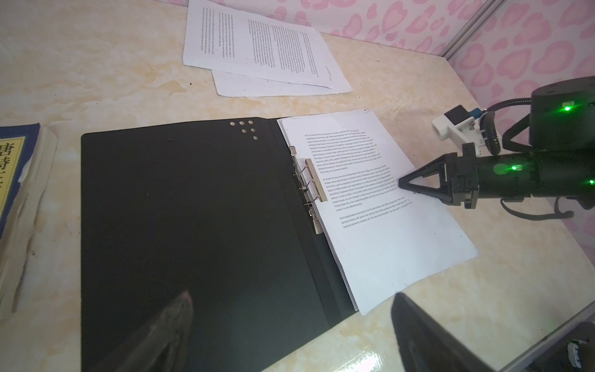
The z-distance from the camera to the folder at column 199, row 219 is 25.8 cm.
The left/right displacement of the folder at column 199, row 219 relative to the tool tip is 11.0 cm to the left.
